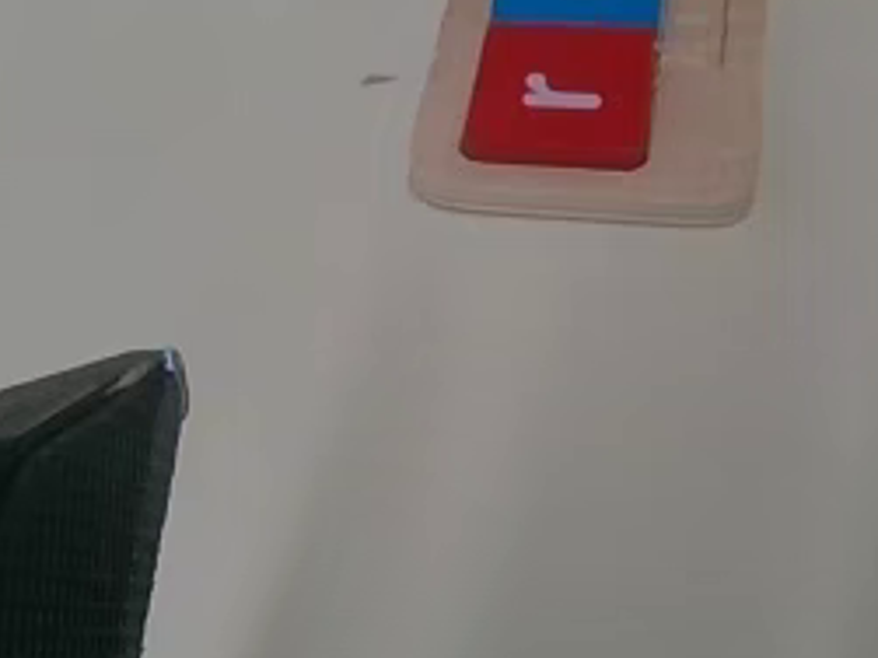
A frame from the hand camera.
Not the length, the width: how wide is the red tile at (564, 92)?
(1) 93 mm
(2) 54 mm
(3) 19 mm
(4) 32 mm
(4) 32 mm
